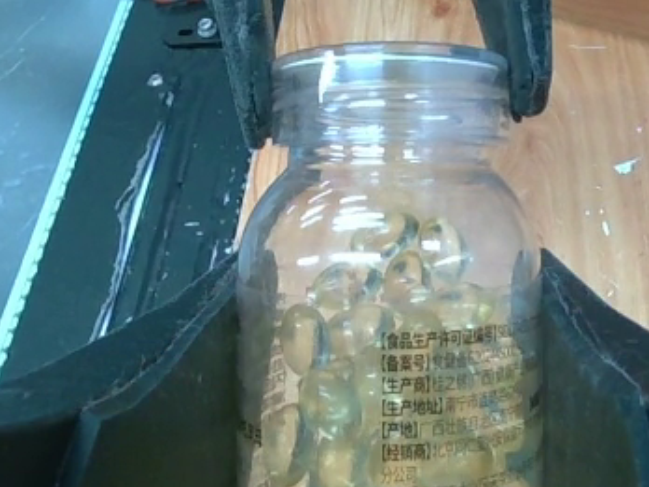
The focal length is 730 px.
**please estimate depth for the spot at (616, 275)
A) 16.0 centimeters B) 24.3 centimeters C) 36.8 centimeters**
C) 36.8 centimeters

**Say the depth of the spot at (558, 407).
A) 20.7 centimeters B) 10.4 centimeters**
B) 10.4 centimeters

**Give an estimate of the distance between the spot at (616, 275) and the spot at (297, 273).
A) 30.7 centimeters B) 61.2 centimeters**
A) 30.7 centimeters

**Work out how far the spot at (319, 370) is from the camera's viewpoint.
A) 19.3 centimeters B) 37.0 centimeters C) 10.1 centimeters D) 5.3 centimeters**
C) 10.1 centimeters

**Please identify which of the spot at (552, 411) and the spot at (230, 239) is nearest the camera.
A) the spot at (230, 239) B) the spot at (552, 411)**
B) the spot at (552, 411)

